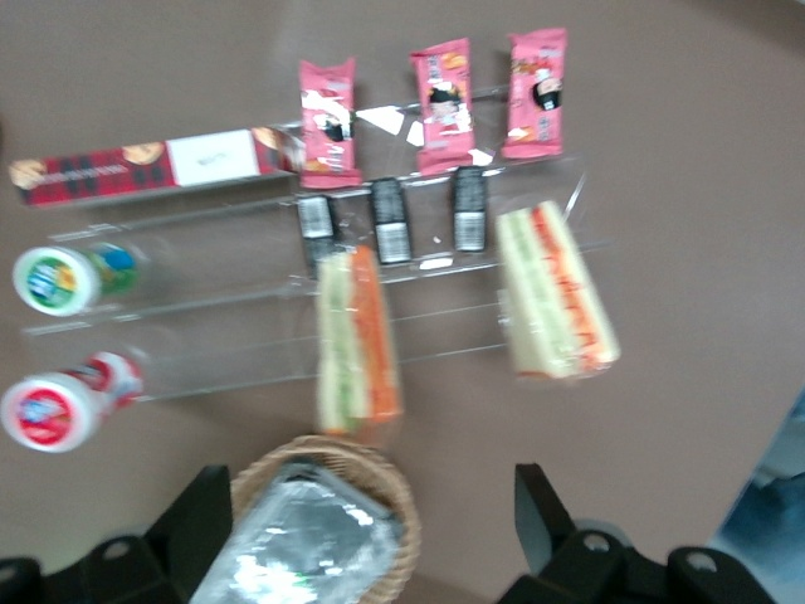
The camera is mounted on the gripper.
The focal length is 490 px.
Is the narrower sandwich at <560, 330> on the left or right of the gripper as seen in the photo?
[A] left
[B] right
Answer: B
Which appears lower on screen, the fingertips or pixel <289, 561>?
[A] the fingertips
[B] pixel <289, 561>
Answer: B
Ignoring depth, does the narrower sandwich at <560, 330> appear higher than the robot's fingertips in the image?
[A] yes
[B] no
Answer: A
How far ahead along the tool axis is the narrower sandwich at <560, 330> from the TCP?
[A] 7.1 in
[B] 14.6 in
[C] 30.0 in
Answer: A
